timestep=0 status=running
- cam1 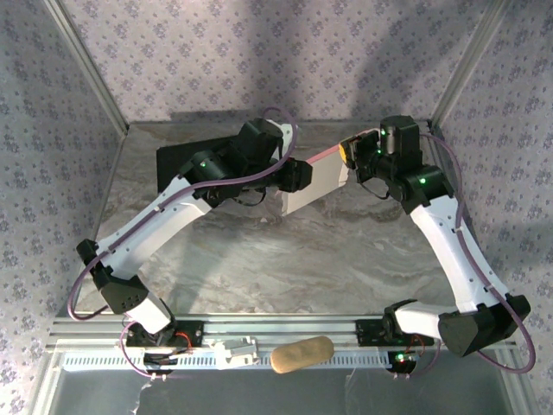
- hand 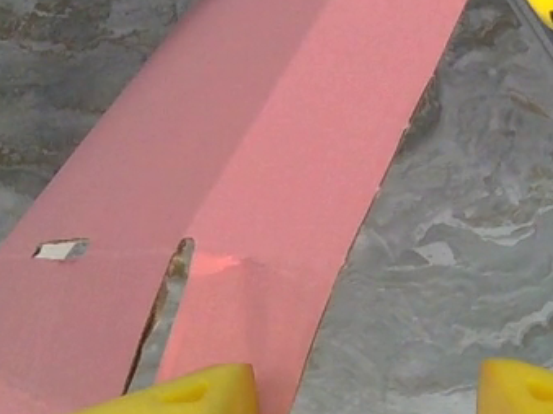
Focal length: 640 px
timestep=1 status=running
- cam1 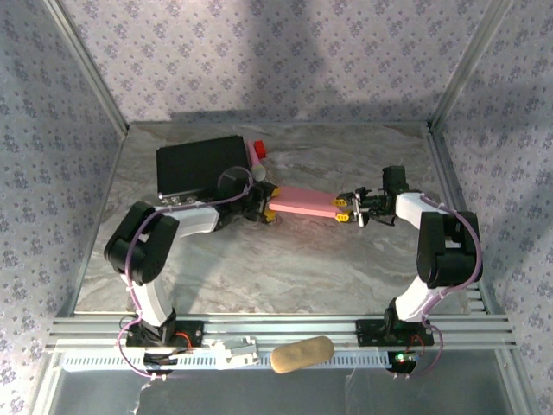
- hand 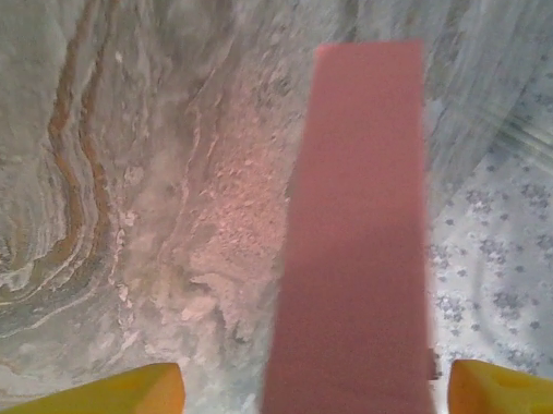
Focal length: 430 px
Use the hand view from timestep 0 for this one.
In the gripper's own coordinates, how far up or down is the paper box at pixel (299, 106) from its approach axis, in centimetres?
2.9 cm up in the wrist view.
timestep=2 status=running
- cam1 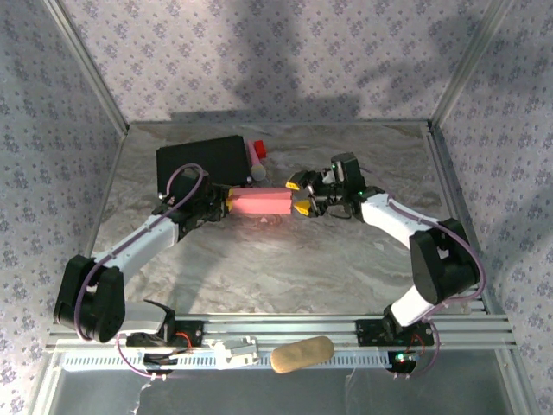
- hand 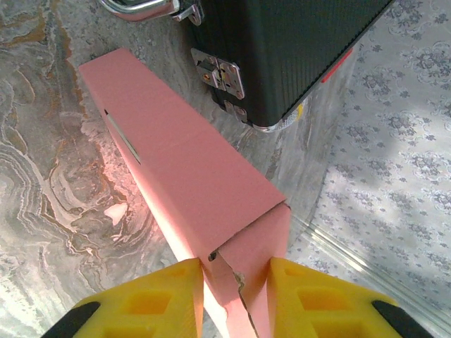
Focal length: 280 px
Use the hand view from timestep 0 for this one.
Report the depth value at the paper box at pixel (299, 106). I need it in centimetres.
Approximately 11.8 cm.
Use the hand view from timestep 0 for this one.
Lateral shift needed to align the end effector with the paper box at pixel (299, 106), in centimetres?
Best guess: 1.2 cm to the left.
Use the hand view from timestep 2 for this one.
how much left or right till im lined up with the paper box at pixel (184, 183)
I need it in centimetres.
About 1.6 cm to the left.
